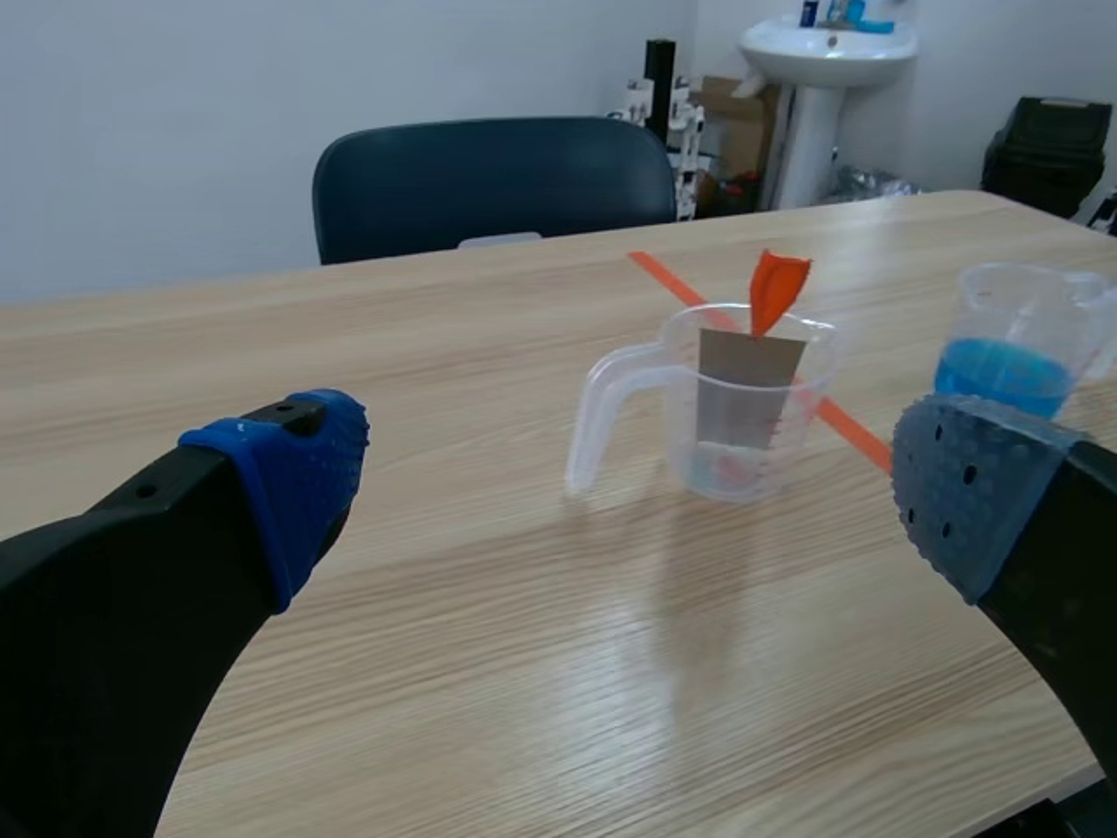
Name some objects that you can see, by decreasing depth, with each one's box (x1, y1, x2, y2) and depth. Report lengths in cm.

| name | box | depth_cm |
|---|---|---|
| brown cardboard box | [691, 77, 780, 180] | 243.5 |
| white pedestal sink | [740, 16, 918, 210] | 208.2 |
| dark blue chair | [312, 117, 675, 265] | 76.6 |
| orange tape strip | [628, 251, 892, 475] | 44.1 |
| clear plastic measuring cup | [935, 264, 1117, 417] | 40.4 |
| clear plastic measuring cup | [565, 304, 836, 503] | 35.0 |
| gray rectangular card | [696, 328, 806, 449] | 33.5 |
| orange plastic piece | [750, 250, 812, 337] | 24.3 |

